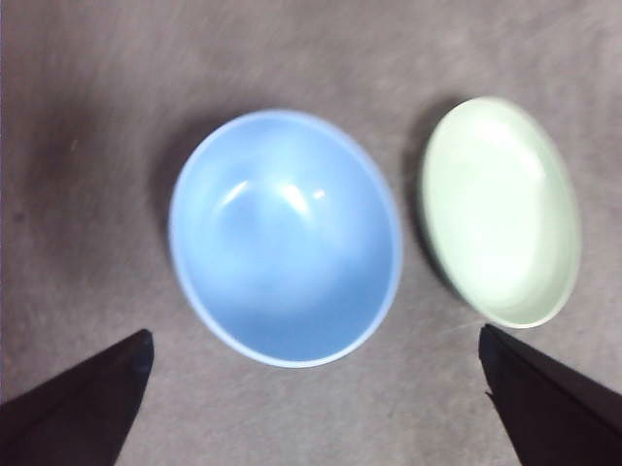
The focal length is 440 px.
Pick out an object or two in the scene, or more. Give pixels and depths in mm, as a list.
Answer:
- plate (501, 210): 407 mm
- bowl (287, 236): 286 mm

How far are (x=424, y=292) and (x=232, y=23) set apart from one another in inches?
9.47

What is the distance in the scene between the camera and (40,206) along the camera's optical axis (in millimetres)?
222

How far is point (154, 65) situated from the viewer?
0.265m

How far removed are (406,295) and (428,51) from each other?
0.733 ft

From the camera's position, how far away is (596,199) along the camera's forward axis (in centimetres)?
51.5

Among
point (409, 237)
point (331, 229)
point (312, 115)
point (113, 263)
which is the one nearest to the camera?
point (113, 263)

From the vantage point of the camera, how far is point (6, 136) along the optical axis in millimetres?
219

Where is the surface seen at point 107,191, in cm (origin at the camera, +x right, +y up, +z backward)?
(-11.4, 2.3, -24.0)

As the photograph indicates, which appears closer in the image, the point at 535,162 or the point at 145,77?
the point at 145,77

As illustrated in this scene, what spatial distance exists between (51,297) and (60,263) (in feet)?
0.056

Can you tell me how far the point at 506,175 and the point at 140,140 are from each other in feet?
1.068

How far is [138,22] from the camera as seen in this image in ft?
0.870

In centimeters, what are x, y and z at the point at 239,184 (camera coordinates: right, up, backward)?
(-4.7, 2.9, -26.5)

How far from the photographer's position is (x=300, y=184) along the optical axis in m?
0.284

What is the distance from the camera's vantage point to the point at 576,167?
1.656 ft

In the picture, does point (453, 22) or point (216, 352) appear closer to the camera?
point (216, 352)

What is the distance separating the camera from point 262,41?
30.9 centimetres
